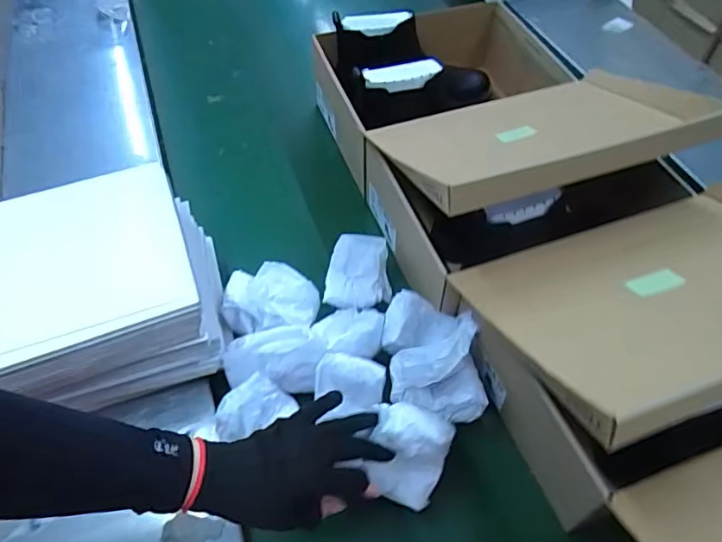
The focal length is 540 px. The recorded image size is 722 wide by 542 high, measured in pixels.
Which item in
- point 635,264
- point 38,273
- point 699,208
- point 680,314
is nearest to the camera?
point 680,314

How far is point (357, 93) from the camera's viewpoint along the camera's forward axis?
755mm

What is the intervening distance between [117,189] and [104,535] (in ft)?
1.248

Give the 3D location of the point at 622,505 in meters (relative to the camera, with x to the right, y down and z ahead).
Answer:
(0.214, 0.192, 0.443)

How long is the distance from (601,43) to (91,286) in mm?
1249

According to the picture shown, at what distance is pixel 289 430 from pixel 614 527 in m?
0.331

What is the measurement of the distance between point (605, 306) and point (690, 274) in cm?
9.5

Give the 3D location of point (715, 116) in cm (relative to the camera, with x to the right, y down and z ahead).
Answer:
(37.5, -16.3, 57.2)

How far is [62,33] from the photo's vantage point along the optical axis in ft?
3.858

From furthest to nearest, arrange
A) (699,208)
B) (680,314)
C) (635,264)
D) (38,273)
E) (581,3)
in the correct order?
(581,3) > (38,273) > (699,208) > (635,264) > (680,314)

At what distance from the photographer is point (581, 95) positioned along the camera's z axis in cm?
75.7

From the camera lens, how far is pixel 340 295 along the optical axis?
0.669 metres

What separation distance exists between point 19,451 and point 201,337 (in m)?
0.195

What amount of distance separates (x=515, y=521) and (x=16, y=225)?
0.661 meters

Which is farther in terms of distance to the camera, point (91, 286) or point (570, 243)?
point (91, 286)

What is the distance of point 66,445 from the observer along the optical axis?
0.393m

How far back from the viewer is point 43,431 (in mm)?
386

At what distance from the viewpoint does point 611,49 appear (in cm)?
130.8

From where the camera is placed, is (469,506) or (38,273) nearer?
(469,506)

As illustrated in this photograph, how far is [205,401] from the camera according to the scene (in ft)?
2.016

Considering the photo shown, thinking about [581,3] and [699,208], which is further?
[581,3]

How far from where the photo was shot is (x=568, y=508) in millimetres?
553

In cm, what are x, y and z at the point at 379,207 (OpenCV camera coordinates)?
(2.7, -9.4, 79.9)
